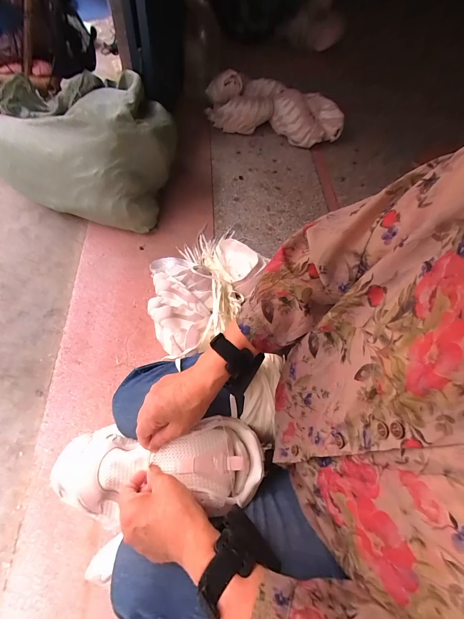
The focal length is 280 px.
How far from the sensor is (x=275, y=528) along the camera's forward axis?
0.35 m

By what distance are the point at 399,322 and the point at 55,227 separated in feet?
4.18

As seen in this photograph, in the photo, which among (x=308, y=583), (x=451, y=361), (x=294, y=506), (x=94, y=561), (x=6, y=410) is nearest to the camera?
(x=451, y=361)

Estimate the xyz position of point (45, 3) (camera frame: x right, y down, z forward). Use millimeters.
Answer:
(-668, -1093, 923)

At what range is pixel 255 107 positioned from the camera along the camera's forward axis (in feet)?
4.75

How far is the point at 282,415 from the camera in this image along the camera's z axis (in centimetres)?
37.0

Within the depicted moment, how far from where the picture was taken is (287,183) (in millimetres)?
1365

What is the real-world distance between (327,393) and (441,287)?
0.546 feet

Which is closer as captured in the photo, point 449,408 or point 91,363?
point 449,408

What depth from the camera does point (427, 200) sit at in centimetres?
22.0

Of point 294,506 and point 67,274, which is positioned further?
point 67,274

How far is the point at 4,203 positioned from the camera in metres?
1.12

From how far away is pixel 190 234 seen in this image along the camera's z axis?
46.49 inches

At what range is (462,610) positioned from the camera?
168 millimetres

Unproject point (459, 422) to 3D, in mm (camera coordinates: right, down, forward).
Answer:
(142, 70, 179)

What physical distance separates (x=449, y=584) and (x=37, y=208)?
149.4 cm

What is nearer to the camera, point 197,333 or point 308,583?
point 308,583

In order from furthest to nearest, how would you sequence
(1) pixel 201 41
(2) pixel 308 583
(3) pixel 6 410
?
1. (1) pixel 201 41
2. (3) pixel 6 410
3. (2) pixel 308 583

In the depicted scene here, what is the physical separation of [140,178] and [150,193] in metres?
0.07

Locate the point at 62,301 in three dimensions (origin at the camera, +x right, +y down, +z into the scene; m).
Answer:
(-0.597, -0.030, 0.956)

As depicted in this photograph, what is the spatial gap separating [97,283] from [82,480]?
75.8cm

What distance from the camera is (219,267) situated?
101.5cm

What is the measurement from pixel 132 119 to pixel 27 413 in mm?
956
